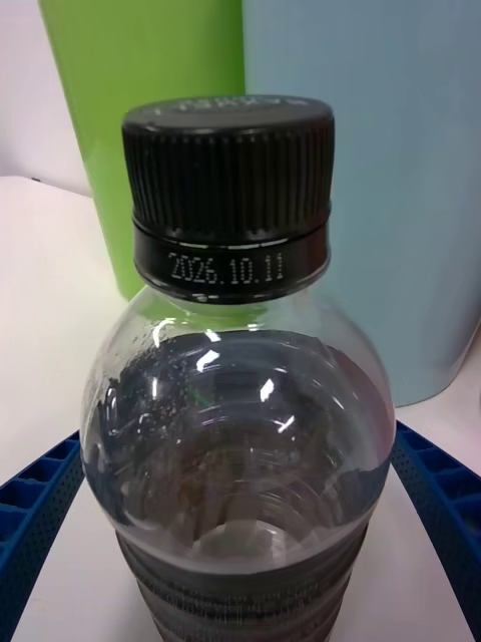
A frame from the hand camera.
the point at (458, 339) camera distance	0.219 m
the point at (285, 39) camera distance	0.149 m
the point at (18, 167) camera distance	0.659 m
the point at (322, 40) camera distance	0.140 m
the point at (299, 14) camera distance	0.140 m
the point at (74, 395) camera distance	0.260 m
